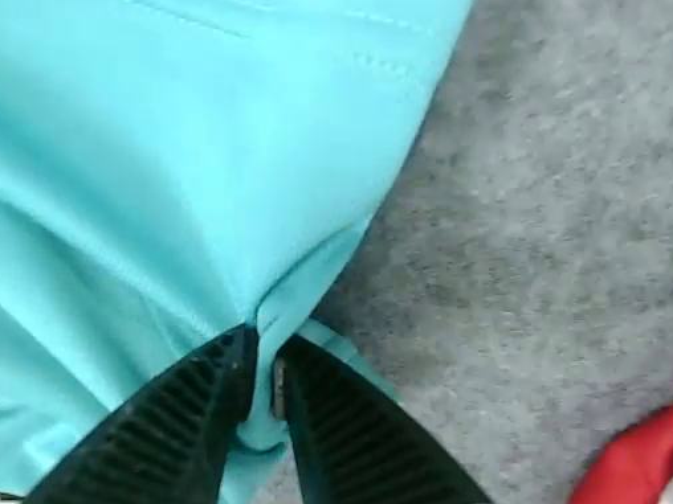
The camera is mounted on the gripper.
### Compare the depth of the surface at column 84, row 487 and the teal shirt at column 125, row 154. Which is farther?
The teal shirt at column 125, row 154 is the farther one.

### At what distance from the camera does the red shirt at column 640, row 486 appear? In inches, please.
It's roughly 7.1 inches from the lens.

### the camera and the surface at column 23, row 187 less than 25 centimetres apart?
yes

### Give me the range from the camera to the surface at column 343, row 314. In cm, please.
It's about 17.3 centimetres away.

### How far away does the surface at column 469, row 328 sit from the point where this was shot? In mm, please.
Approximately 173 millimetres.

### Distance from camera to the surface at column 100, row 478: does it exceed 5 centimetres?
yes

